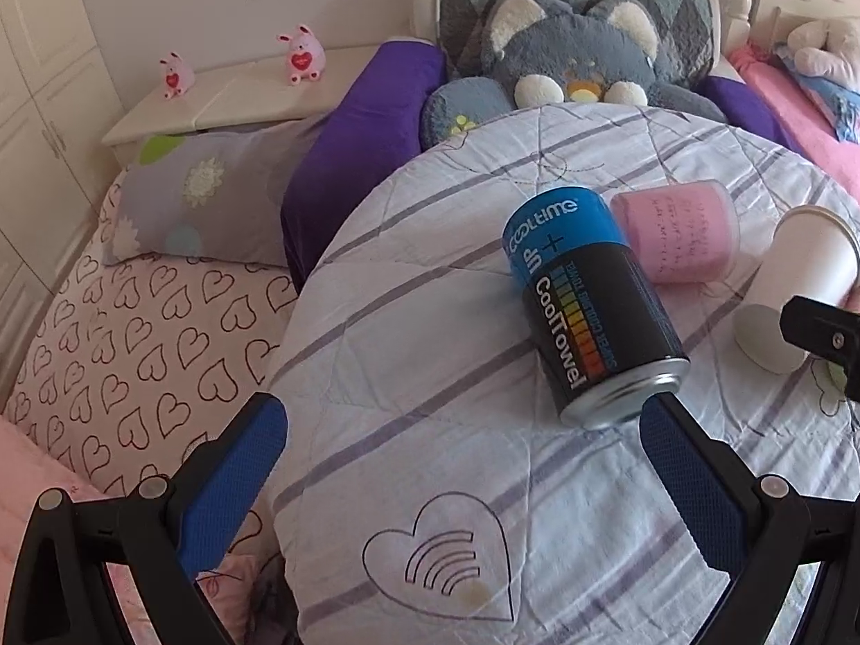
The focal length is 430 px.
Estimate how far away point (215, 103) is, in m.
1.012
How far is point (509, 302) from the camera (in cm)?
24.8
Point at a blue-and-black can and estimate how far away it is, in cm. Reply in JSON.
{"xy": [602, 331], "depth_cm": 16.9}
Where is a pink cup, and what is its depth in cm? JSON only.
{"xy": [683, 228], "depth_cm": 21.8}
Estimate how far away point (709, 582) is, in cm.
13.7
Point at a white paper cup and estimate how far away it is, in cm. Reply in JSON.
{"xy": [810, 259], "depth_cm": 19.0}
